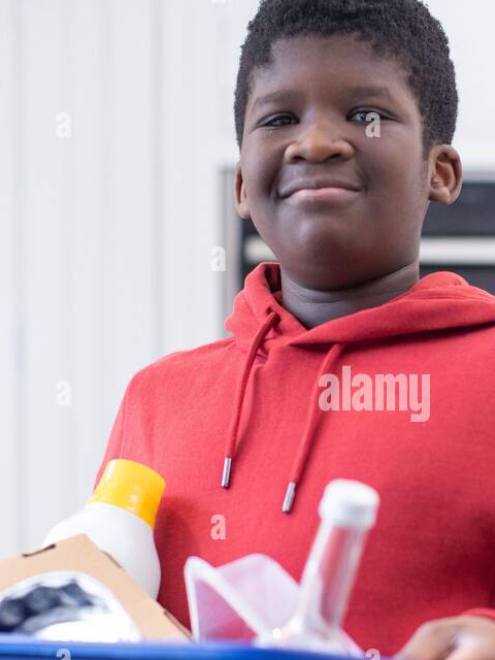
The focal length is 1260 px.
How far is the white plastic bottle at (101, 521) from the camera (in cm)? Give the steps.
Endpoints: (44, 539), (158, 594)
Physical size ≈ 8.4 cm
Apparent size = √((158 − 44)² + (594 − 539)²) = 127 px
Depth = focal length × physical size / apparent size = 1260 × 8.4 / 127 = 83.3 cm
